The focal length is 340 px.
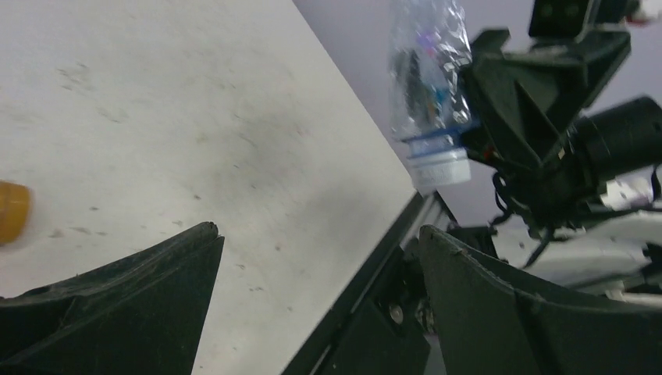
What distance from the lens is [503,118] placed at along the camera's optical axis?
7.32 inches

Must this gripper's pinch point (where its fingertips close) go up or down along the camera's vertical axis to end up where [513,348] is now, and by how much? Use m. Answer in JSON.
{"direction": "down", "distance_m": 0.017}

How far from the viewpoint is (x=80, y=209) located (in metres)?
0.27

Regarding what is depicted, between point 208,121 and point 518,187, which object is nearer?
point 518,187

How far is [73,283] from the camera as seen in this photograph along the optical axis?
0.263 feet

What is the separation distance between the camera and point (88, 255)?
262 millimetres

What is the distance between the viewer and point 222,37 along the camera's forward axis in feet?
1.65

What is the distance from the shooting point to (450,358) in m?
0.11

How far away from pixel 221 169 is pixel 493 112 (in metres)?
0.30

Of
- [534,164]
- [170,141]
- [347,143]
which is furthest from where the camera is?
[347,143]

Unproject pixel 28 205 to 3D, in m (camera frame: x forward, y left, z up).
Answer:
(0.221, 0.199, -0.009)

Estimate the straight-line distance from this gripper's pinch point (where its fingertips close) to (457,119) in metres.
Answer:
0.09

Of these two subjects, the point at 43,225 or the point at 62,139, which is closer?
the point at 43,225

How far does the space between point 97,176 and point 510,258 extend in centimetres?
47.7

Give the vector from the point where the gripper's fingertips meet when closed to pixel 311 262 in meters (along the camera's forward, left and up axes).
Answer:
(0.276, 0.017, -0.073)

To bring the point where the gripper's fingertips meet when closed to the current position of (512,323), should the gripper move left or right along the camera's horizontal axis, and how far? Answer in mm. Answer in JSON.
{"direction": "right", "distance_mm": 44}

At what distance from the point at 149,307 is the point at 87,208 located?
0.24 m

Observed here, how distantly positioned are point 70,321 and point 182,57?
433 millimetres

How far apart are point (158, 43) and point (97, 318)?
0.43 meters

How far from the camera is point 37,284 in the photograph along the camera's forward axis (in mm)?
233

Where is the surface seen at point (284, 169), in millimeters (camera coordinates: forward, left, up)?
(467, 62, 30)

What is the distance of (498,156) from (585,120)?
11.8 cm

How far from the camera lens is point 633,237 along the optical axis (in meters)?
0.38

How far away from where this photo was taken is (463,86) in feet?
0.57

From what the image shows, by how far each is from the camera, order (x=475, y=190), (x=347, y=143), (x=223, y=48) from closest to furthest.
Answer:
1. (x=223, y=48)
2. (x=347, y=143)
3. (x=475, y=190)

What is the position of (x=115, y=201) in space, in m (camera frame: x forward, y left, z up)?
(0.294, 0.187, -0.008)

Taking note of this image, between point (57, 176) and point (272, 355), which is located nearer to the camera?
point (57, 176)
